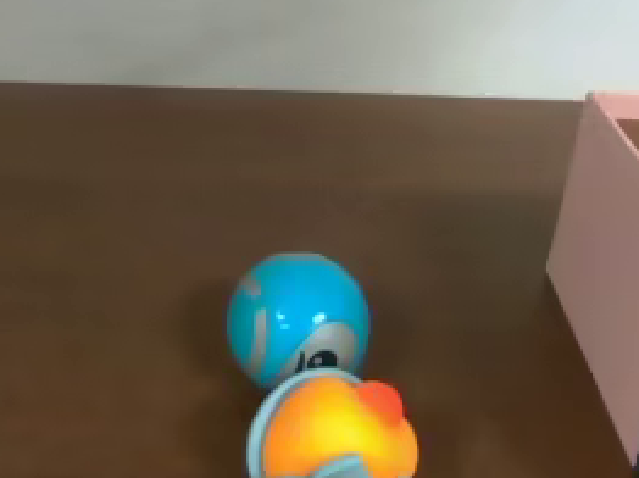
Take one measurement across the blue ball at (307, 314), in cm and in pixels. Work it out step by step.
True size ≈ 5.8 cm
Edges: (226, 328), (366, 304)
Apparent size = sqrt((366 - 226)^2 + (328 - 304)^2) = 142 px
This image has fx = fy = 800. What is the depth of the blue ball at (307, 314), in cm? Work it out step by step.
Depth = focal length * true size / apparent size = 800 * 5.8 / 142 = 32.7 cm
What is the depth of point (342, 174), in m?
0.52
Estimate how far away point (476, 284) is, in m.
0.41
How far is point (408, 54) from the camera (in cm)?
61.6
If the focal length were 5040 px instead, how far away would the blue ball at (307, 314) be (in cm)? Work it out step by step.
Depth = focal length * true size / apparent size = 5040 * 5.8 / 142 = 205.9 cm
